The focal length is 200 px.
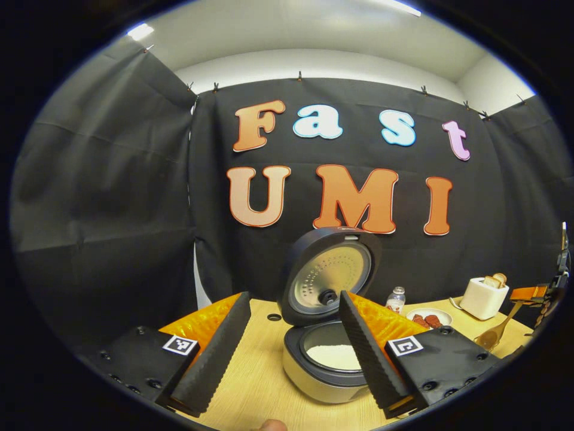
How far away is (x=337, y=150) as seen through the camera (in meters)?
0.769

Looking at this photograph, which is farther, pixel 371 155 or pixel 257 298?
pixel 257 298

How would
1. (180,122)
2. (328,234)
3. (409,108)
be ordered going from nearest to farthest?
(328,234) → (409,108) → (180,122)

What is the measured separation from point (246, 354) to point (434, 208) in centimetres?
95.8

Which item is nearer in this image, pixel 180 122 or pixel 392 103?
pixel 392 103

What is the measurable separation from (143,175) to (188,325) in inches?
31.02

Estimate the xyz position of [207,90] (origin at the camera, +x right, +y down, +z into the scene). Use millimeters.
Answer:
(-530, -929, 916)

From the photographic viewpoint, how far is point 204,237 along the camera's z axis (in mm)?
928

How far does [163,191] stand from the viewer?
28.88 inches

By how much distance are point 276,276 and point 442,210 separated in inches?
33.96

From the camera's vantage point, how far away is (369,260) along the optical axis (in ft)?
1.194

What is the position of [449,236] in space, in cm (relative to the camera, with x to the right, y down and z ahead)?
(76.4, 10.6, 65.5)

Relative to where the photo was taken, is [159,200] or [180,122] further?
[180,122]

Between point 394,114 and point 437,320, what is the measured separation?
1060mm

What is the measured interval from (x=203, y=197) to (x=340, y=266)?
0.806 meters

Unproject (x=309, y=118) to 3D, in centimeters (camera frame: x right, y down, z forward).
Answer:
(10.3, -52.7, 79.9)

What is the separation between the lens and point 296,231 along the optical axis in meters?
0.809

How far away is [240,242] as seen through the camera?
2.928 ft

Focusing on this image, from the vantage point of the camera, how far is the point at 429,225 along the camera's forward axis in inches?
26.82

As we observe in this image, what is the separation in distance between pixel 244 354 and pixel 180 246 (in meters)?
0.646

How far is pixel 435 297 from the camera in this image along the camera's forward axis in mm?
657

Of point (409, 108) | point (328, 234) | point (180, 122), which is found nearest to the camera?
point (328, 234)

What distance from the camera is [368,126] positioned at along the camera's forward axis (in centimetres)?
74.1
